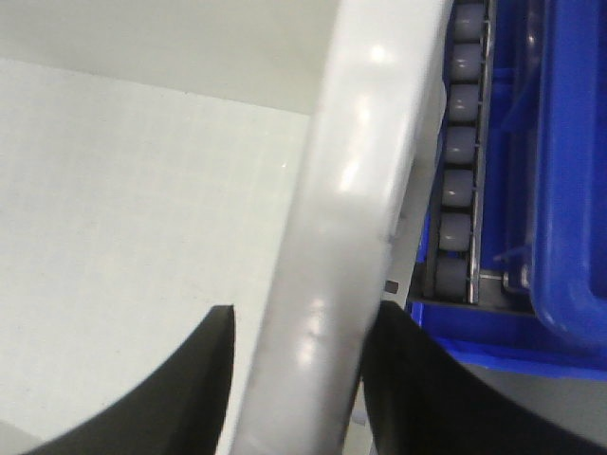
Question: Camera distance of point (x=74, y=62)?
Answer: 32.3 centimeters.

Question: Of point (x=141, y=177) and point (x=382, y=198), which has the smaller depth?
Answer: Point (x=382, y=198).

Question: Work out how far point (x=183, y=92) is from the camera's viewpoint.
Answer: 32.2 centimeters.

Question: How far off is point (x=542, y=133) from whoever took this picture?
Answer: 21.1 centimeters.

